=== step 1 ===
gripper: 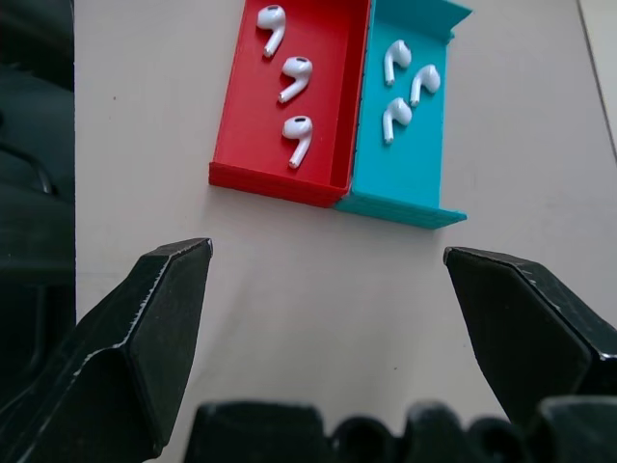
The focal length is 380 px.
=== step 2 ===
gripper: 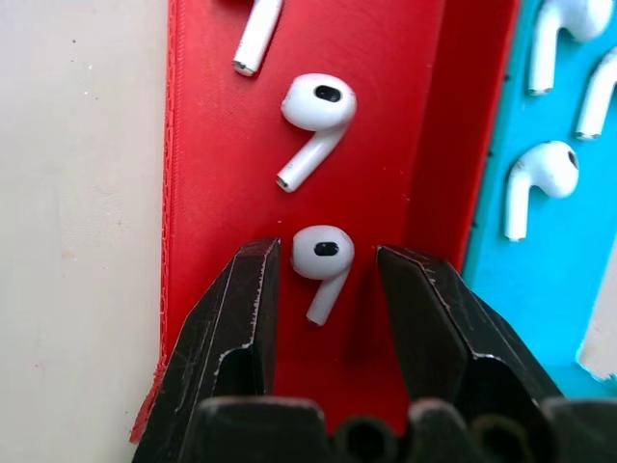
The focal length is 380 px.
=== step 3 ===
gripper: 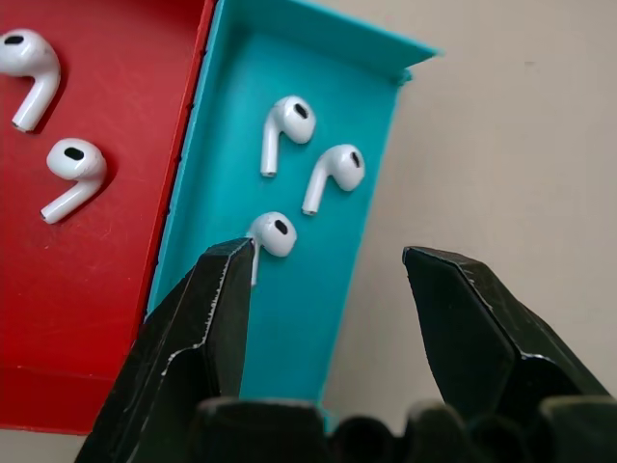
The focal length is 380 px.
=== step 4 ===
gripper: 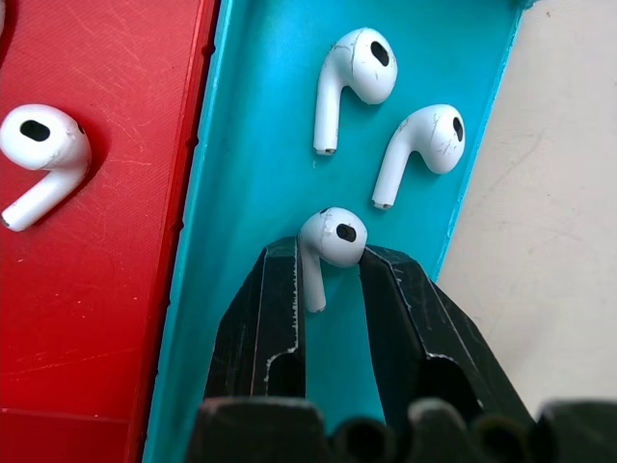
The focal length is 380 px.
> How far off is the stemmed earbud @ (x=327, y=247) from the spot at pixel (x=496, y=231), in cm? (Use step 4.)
6.1 cm
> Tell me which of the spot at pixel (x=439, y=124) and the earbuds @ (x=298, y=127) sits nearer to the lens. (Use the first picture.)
the earbuds @ (x=298, y=127)
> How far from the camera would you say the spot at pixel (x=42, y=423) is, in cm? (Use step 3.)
11.5 cm
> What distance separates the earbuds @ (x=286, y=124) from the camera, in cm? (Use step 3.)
14.4 cm
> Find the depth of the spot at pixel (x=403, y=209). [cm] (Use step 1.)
21.2 cm
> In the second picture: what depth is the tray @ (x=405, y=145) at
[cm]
10.6 cm
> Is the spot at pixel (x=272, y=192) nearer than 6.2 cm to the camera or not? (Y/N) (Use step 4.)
N
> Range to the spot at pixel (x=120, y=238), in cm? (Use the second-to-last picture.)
14.0 cm
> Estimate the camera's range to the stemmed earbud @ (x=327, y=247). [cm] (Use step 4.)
8.9 cm
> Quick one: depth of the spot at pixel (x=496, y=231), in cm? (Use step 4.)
11.7 cm
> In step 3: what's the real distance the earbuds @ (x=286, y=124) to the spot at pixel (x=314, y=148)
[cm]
1.6 cm
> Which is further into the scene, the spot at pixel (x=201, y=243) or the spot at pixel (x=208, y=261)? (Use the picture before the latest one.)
the spot at pixel (x=201, y=243)
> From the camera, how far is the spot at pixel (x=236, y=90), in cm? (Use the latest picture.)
9.1 cm
